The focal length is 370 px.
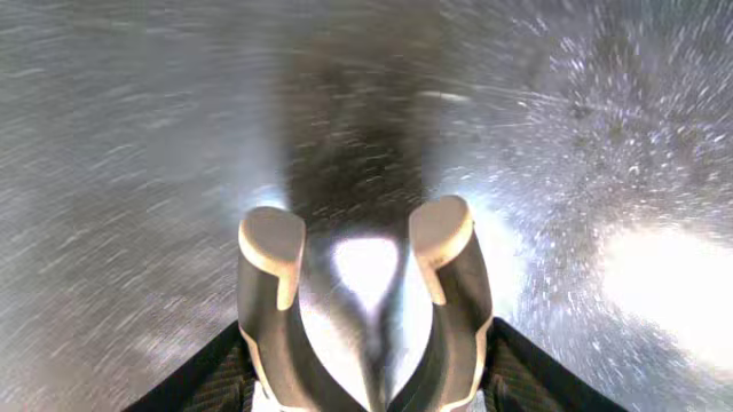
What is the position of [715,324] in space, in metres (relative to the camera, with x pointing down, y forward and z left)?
(0.046, 0.145, -0.140)

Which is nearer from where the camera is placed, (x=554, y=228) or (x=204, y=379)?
(x=204, y=379)

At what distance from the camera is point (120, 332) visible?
141mm

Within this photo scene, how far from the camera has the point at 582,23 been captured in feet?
0.36

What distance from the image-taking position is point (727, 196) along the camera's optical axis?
12.9 cm

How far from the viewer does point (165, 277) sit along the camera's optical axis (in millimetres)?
134

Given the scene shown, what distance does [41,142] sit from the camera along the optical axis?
0.389 ft

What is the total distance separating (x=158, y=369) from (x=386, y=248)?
103 mm

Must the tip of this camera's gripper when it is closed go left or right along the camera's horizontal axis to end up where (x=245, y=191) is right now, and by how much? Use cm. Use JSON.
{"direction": "left", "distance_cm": 3.8}

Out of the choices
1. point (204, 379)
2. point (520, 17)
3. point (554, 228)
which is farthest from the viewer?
point (554, 228)

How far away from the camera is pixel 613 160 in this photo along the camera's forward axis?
0.407ft

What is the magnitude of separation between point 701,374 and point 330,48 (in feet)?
0.64

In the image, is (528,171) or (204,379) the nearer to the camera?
(204,379)

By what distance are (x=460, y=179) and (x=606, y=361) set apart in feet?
0.33

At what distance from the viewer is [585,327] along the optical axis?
0.474ft

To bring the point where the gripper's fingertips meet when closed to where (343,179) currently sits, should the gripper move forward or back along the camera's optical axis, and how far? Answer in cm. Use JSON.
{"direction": "forward", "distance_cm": 2.7}

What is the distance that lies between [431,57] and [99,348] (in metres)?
0.16

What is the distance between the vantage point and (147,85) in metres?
0.11

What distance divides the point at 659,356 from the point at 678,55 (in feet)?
0.38

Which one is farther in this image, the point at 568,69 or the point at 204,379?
the point at 568,69

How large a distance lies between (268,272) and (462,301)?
4.0 centimetres

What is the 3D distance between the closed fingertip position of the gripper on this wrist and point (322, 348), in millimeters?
54

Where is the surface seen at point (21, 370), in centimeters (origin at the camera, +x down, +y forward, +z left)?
(6.4, 14.6, 13.3)

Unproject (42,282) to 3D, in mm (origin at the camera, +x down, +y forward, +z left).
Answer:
(27, 134, 115)

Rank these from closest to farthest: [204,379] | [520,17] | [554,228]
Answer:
[204,379] → [520,17] → [554,228]

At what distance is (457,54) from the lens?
11.3 cm

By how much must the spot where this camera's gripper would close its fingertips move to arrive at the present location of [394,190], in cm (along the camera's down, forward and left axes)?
(-4.1, 2.9, -1.2)
